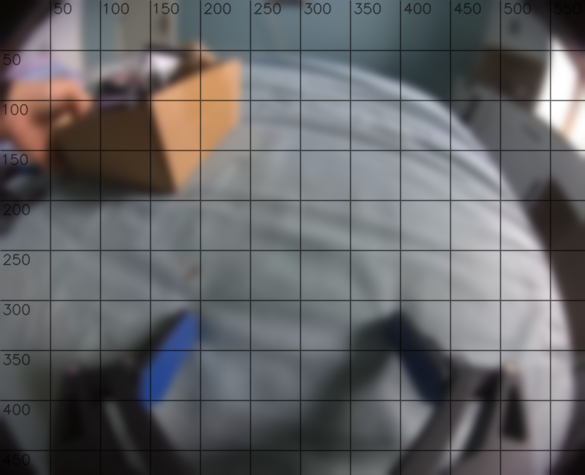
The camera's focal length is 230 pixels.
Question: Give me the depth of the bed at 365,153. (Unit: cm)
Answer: 20.3 centimeters.

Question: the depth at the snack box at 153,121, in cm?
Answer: 9.9 centimeters.

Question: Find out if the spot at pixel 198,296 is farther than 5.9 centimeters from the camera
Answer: Yep.

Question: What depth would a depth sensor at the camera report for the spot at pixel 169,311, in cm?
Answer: 10.4 centimeters.

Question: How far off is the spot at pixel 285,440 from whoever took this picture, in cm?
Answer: 7.0 centimeters.

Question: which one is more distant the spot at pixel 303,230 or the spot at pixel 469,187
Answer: The spot at pixel 469,187.

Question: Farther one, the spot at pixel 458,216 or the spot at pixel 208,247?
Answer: The spot at pixel 458,216.

